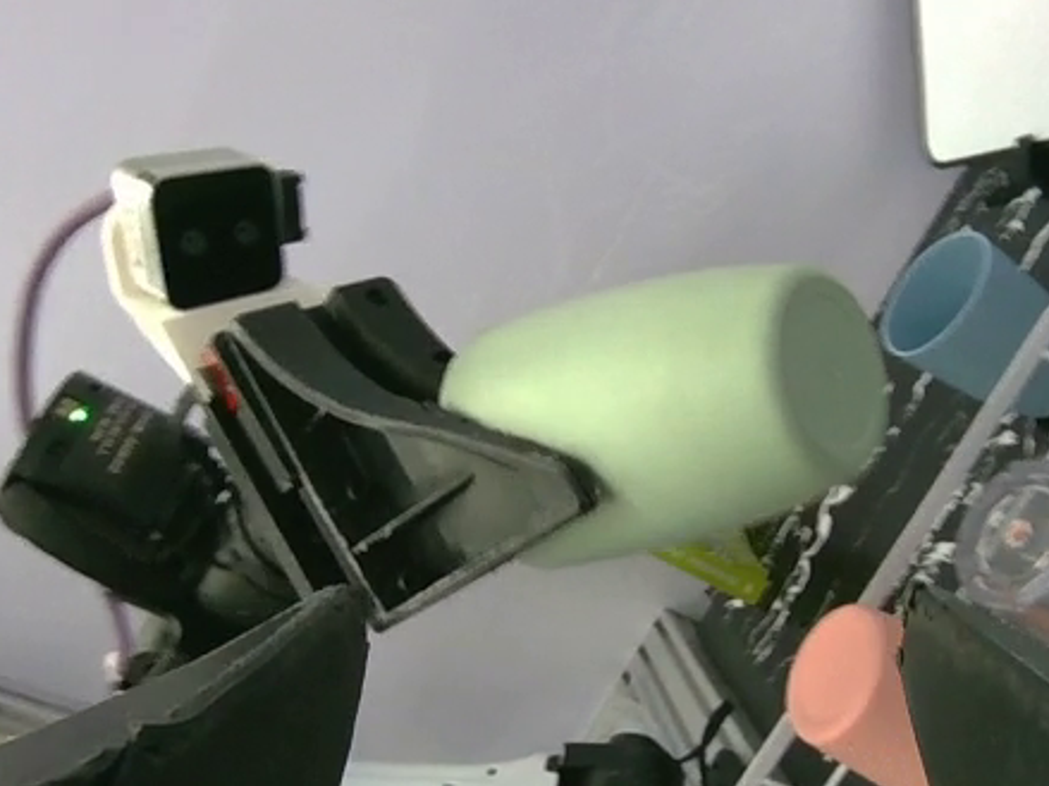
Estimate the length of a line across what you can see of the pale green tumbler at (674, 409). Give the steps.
Actual span ≈ 8.5 cm
Opposite edges: (540, 443), (881, 358)
Span in the image = √((881 - 540)² + (443 - 358)²) = 351 px
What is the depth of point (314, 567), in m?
0.271
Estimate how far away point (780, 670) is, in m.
0.674
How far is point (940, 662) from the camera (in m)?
0.128
